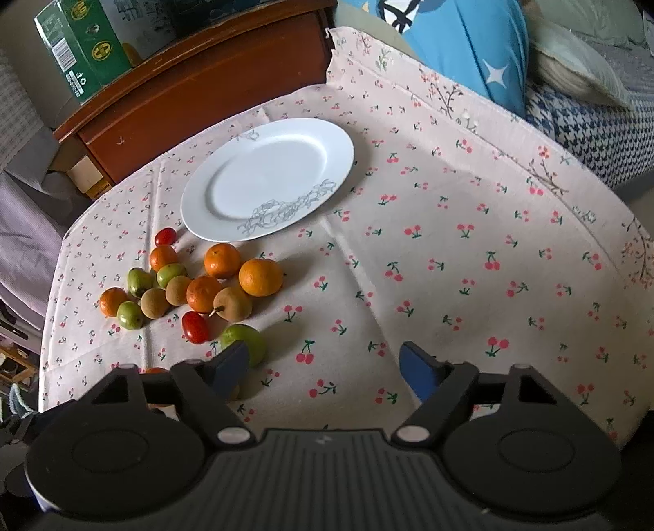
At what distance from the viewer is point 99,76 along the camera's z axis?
28.1 cm

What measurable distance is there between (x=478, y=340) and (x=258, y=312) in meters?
0.162

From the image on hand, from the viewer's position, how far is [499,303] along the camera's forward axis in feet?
0.610

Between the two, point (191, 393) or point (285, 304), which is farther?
point (285, 304)

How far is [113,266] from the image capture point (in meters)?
0.322

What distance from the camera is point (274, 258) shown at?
259 millimetres

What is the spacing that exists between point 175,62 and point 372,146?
0.312 metres

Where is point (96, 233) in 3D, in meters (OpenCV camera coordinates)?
(-0.361, -0.067, 0.383)

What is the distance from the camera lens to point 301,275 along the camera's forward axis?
242 mm

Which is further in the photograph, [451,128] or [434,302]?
[451,128]

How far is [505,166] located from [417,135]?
0.384ft

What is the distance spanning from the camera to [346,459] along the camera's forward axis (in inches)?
1.96

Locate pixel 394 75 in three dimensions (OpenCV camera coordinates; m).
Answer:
(0.081, -0.229, 0.288)

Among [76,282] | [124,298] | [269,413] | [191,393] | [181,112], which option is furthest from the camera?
[181,112]

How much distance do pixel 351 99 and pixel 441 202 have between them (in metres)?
0.247

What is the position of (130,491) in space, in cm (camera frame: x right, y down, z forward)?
(-3.3, 3.7, 3.4)

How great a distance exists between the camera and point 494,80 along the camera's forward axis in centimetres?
18.4

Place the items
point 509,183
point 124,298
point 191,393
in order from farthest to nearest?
point 124,298
point 509,183
point 191,393

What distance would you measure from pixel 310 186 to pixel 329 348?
0.544 ft

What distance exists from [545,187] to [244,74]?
1.421 feet

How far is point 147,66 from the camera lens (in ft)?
0.995

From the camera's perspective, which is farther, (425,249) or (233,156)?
(233,156)

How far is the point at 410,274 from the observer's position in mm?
218
